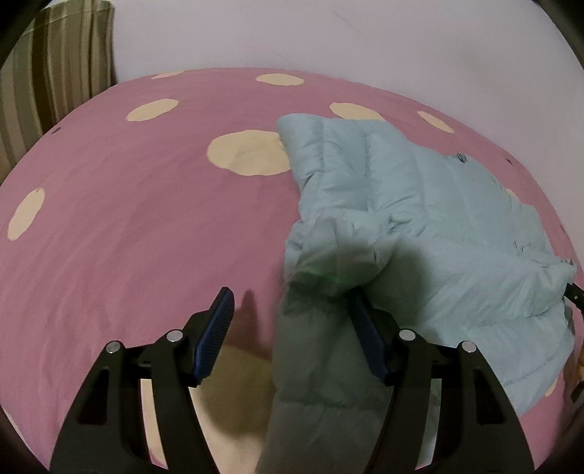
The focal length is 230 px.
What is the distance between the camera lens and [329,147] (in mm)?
187

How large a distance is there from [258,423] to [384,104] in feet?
1.855

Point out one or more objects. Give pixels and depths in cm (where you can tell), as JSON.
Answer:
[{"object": "bed", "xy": [146, 233], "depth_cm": 15.9}, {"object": "pale blue puffer jacket", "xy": [420, 226]}, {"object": "striped cushion", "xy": [55, 73]}]

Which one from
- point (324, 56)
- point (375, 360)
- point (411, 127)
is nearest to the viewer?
point (375, 360)

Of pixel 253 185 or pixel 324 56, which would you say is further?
pixel 324 56

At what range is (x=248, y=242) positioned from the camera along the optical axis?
0.168 meters

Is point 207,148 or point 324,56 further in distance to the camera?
point 324,56

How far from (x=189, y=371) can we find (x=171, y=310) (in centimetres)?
8.1

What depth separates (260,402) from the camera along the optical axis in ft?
0.333

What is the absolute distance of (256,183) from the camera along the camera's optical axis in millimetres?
209

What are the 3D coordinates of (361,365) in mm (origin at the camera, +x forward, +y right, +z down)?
(105, 38, 70)

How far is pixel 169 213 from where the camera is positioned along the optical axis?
0.175 metres

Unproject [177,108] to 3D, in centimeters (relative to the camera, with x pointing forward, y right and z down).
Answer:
(30.7, -19.9, -22.3)

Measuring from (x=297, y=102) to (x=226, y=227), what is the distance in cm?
29.4

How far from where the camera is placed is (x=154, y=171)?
204 millimetres

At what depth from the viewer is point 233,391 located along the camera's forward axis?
0.339 ft

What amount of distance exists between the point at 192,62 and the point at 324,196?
714 millimetres

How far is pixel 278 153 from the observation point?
9.59 inches
